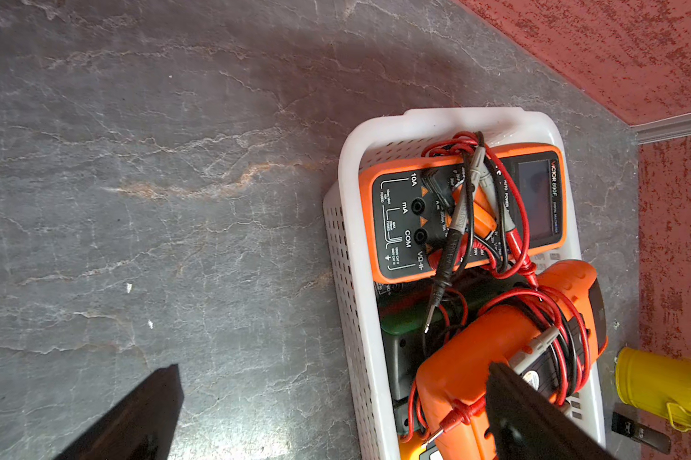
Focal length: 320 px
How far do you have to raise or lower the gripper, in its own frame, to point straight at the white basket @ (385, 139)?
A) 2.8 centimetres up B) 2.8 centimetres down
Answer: A) 2.8 centimetres up
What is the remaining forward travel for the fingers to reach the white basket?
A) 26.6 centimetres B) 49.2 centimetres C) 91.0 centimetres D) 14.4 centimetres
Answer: D) 14.4 centimetres
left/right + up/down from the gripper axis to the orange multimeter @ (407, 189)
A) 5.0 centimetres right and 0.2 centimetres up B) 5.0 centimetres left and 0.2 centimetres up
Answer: A) 5.0 centimetres right and 0.2 centimetres up
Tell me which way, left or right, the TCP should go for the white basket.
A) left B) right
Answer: B) right
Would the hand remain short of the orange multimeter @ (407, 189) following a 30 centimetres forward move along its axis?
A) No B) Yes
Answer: A) No
